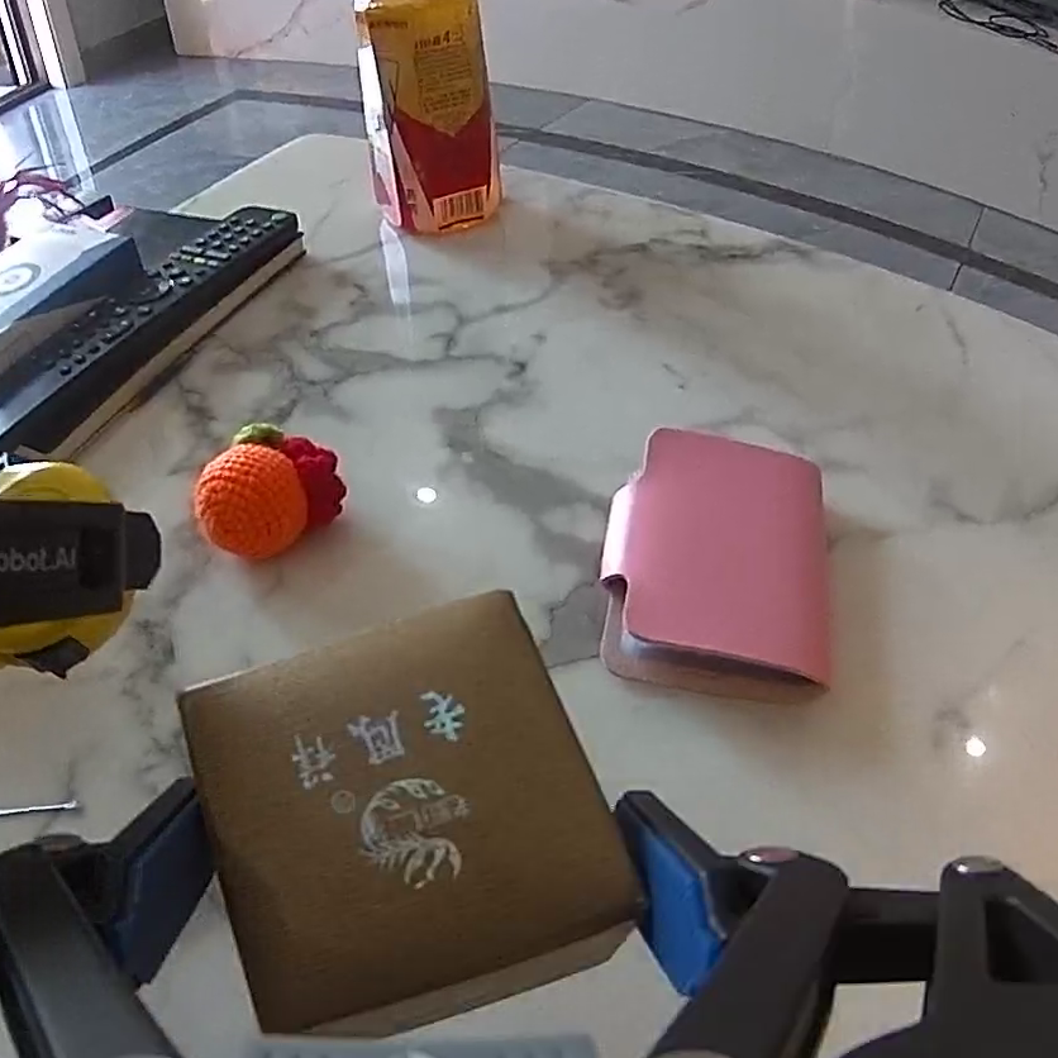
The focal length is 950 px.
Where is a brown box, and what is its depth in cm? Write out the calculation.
Position in the image: (404, 804)
Edges: (220, 885), (588, 763)
Size in pixels = sqrt((588 - 220)^2 + (885 - 763)^2) = 388 px
Actual size: about 4.8 cm
Distance = focal length * actual size / size in pixels = 950 * 4.8 / 388 = 11.8 cm
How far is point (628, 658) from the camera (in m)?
0.30
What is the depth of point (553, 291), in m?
0.45
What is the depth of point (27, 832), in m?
0.28
